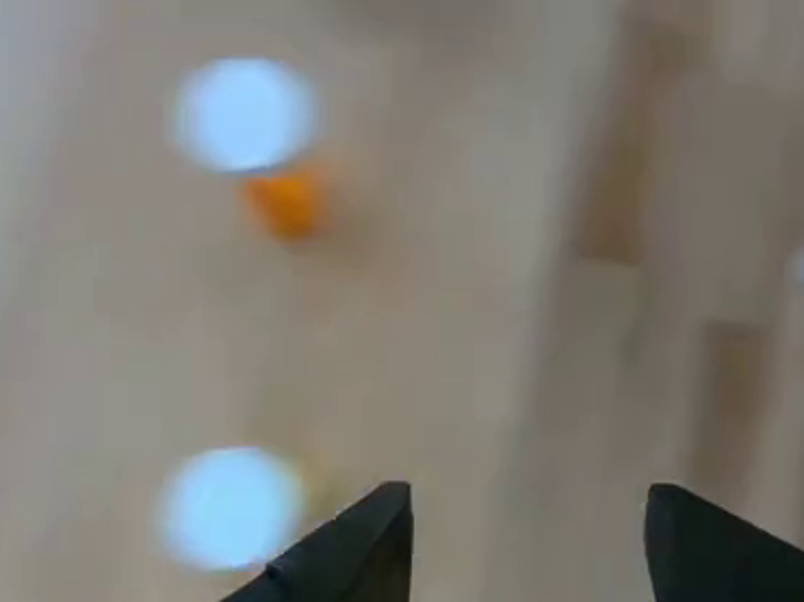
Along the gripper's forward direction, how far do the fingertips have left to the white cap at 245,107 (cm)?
About 7.4 cm, forward only.
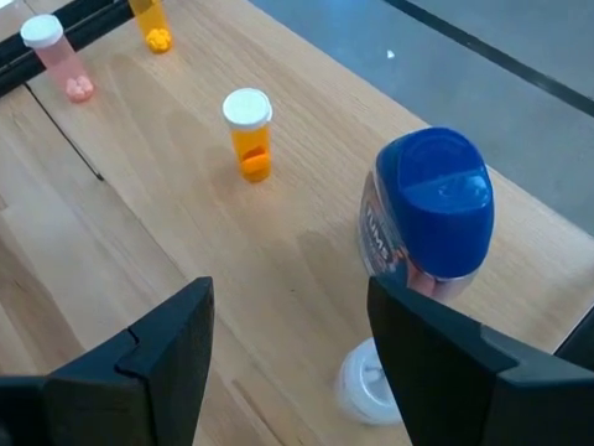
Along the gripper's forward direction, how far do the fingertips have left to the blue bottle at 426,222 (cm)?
About 5.1 cm, forward only.
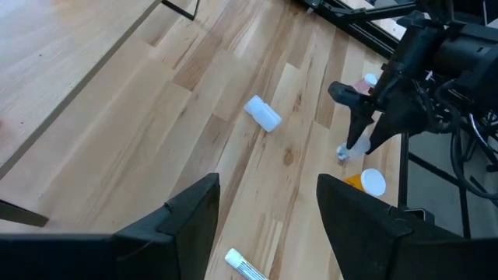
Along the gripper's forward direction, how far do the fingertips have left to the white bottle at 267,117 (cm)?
About 31.8 cm, forward only.
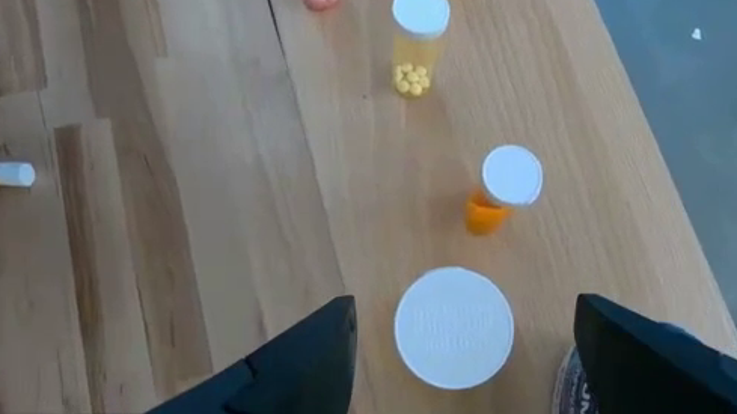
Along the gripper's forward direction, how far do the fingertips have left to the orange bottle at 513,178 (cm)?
About 10.1 cm, forward only.
